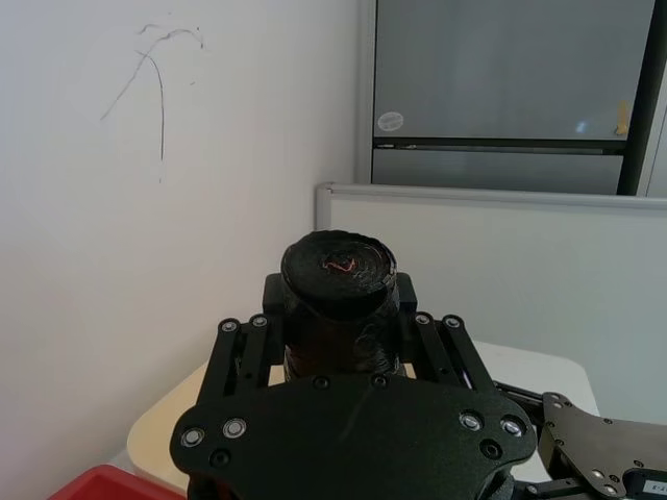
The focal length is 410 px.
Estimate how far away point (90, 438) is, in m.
0.406
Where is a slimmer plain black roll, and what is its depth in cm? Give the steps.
Location: (339, 273)
Edges: (286, 305), (398, 301)
Span in the image = √((398 - 286)² + (305 - 301)²) = 112 px
Actual span ≈ 4.3 cm
Depth = focal length × actual span / span in the image = 410 × 4.3 / 112 = 15.7 cm
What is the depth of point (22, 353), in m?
0.333
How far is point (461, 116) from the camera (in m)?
1.104
